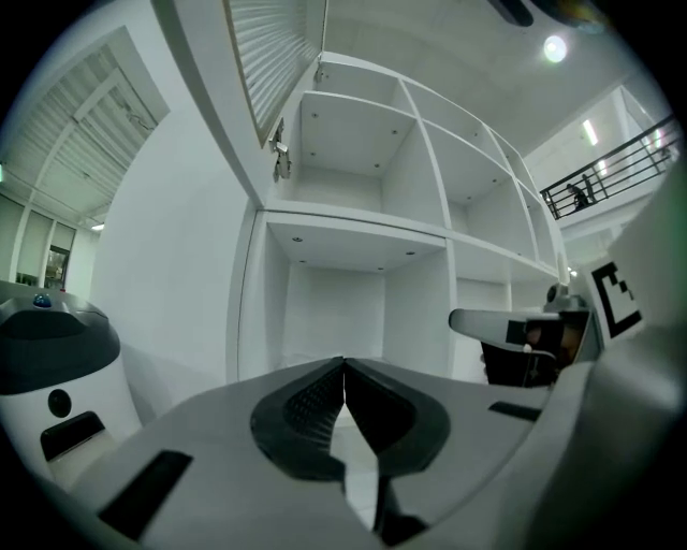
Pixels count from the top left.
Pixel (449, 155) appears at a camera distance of 0.36 m.
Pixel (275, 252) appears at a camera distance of 0.23 m.
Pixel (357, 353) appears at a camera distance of 0.41 m.
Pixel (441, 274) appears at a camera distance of 0.23 m.
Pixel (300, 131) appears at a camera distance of 0.31 m.
